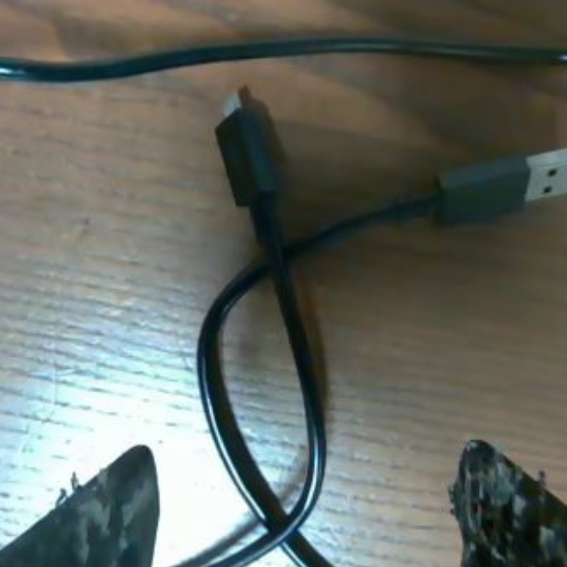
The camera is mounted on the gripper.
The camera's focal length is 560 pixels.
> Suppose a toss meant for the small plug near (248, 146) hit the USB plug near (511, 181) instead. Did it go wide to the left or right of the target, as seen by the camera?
right
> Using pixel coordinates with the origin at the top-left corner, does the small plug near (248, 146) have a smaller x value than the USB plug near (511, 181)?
yes
